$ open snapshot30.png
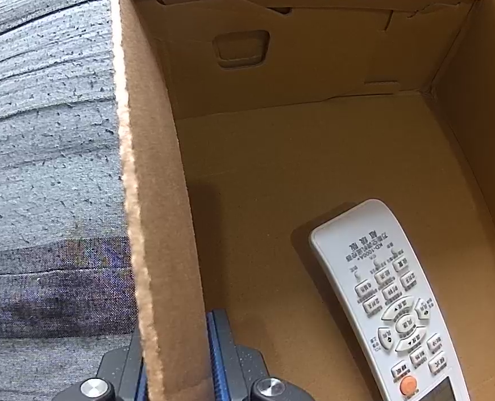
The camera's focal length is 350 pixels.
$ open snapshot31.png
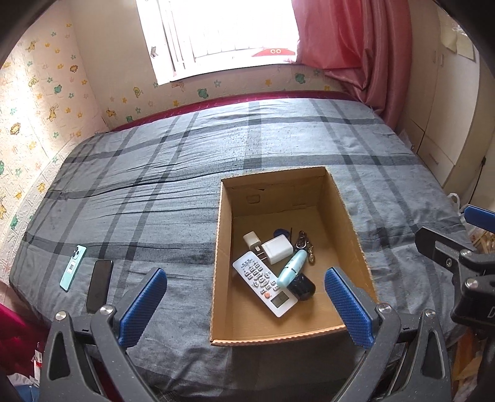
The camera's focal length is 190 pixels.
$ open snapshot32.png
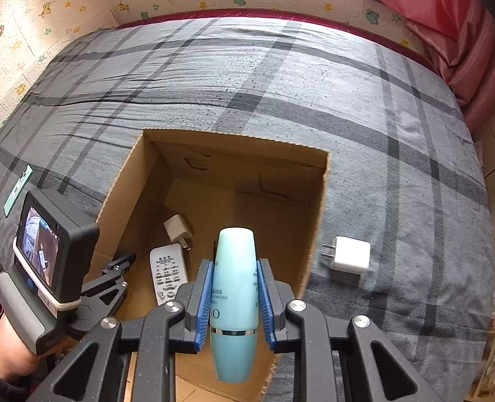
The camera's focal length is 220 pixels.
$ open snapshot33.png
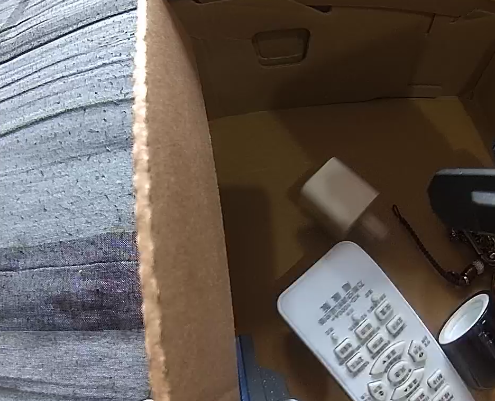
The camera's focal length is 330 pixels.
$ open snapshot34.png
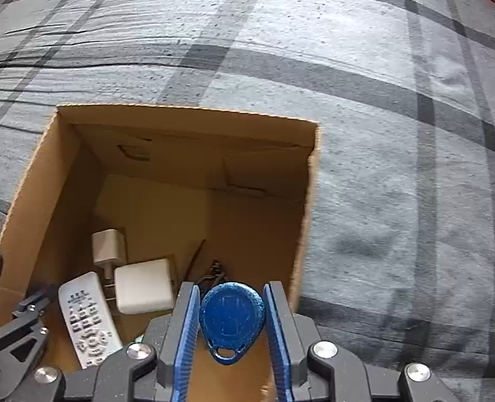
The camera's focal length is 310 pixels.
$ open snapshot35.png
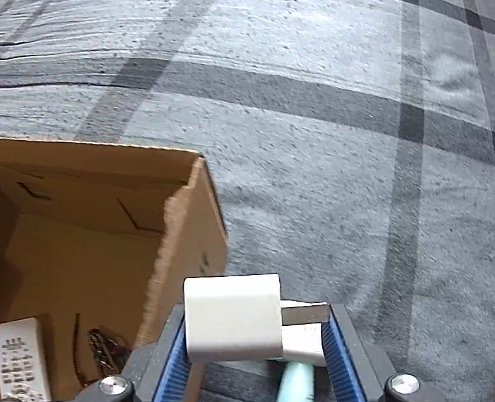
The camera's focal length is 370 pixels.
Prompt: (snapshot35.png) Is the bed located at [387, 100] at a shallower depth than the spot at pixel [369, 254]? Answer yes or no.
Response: no

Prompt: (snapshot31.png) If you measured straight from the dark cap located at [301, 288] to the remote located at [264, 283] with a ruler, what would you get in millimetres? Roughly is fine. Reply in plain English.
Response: The dark cap located at [301, 288] and the remote located at [264, 283] sit about 66mm from each other.

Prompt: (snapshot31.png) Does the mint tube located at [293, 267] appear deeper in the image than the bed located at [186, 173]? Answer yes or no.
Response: no

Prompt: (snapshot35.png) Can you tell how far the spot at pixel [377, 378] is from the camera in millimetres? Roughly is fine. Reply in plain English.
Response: Seen from the camera, the spot at pixel [377, 378] lies at a depth of 77mm.

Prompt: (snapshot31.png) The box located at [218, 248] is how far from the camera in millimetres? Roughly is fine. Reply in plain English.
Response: Measured from the camera, the box located at [218, 248] is 279mm away.

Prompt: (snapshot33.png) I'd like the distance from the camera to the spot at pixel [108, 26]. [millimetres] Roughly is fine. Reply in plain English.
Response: In camera coordinates, the spot at pixel [108, 26] has a depth of 266mm.

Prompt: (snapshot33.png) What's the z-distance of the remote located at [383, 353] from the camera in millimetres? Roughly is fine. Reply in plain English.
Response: The scene depth at the remote located at [383, 353] is 119mm.

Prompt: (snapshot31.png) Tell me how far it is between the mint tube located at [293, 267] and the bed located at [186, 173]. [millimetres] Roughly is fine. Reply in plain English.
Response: The distance from the mint tube located at [293, 267] to the bed located at [186, 173] is 458mm.

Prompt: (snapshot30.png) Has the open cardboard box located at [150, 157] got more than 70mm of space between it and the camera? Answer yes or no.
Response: yes

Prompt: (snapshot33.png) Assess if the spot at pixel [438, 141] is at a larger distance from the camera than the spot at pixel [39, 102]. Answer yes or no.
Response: no

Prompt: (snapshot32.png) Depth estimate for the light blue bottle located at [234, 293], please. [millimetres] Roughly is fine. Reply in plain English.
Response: The distance from the camera to the light blue bottle located at [234, 293] is 96mm.

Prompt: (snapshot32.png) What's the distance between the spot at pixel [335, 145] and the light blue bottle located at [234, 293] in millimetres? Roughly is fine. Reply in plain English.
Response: Measured in 3D, the distance from the spot at pixel [335, 145] to the light blue bottle located at [234, 293] is 324mm.

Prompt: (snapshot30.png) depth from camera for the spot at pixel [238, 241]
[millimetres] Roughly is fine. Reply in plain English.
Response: The spot at pixel [238, 241] lies at roughly 178mm from the camera.

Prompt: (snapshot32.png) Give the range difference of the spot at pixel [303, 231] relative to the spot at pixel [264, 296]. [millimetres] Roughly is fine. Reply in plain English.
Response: Depth-wise, the spot at pixel [303, 231] exceeds the spot at pixel [264, 296] by 186mm.

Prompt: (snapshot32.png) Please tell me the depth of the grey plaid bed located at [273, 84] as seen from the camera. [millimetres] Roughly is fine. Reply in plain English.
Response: The grey plaid bed located at [273, 84] sits 417mm from the camera.

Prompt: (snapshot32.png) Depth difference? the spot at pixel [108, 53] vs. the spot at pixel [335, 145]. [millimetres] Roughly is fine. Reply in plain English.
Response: The camera's distance to the spot at pixel [108, 53] is greater than its distance to the spot at pixel [335, 145] by 272mm.

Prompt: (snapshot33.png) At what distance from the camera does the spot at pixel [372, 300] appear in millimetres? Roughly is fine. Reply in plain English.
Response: The estimated depth of the spot at pixel [372, 300] from the camera is 128mm.

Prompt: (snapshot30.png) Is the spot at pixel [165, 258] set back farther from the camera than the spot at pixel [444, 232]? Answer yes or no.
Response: no

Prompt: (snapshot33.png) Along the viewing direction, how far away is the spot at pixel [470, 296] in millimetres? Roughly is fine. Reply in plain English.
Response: The distance from the camera to the spot at pixel [470, 296] comes out to 145mm.

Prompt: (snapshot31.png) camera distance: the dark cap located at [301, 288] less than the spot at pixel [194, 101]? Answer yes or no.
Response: yes

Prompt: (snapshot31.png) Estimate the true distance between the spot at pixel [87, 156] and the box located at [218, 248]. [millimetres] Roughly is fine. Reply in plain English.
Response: Straight-line distance, the spot at pixel [87, 156] to the box located at [218, 248]: 1155mm.

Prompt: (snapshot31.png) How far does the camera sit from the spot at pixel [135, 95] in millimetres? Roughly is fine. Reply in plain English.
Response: The camera is separated from the spot at pixel [135, 95] by 1106mm.

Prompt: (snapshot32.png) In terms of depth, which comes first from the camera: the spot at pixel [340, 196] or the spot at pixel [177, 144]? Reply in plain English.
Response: Looking at the spot at pixel [340, 196] and the spot at pixel [177, 144], the camera sits closer to the spot at pixel [177, 144].

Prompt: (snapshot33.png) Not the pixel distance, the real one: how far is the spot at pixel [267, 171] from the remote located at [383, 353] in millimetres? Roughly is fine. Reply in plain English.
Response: distance from the spot at pixel [267, 171] to the remote located at [383, 353] is roughly 110mm

